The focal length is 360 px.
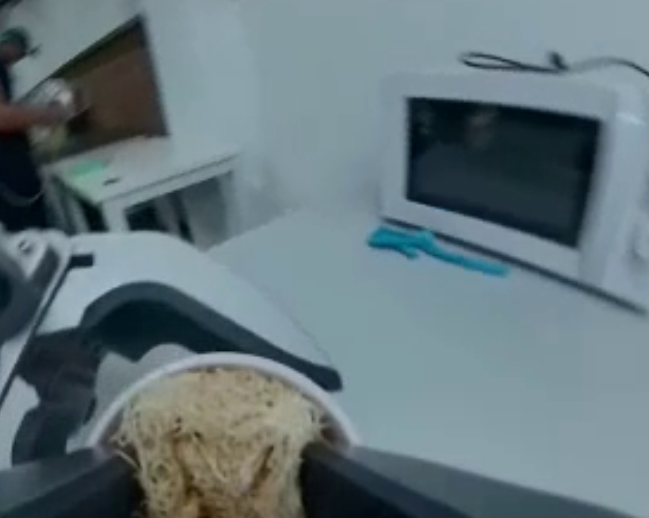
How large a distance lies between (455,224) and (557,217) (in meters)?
0.145

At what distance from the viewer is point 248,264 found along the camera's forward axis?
1.748 ft

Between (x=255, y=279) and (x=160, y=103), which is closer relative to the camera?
(x=255, y=279)

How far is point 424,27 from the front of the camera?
0.867 meters

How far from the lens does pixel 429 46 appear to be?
88.6cm

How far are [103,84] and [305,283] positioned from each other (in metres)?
2.688

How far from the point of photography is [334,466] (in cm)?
8.2

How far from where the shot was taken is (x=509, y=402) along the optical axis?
32.2 cm

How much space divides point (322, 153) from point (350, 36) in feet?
1.322

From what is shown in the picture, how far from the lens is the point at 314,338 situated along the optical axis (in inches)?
15.67

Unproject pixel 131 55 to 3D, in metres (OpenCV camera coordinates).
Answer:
(-1.117, -1.282, 1.815)

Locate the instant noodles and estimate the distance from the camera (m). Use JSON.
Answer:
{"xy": [219, 504], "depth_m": 0.079}

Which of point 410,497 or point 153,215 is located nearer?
point 410,497

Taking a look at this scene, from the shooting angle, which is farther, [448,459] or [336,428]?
[448,459]

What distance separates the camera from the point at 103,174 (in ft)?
3.655

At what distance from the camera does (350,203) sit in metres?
0.728

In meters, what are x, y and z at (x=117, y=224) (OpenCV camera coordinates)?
(-0.604, -0.107, 0.937)

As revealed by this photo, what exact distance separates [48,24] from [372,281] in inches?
140.04
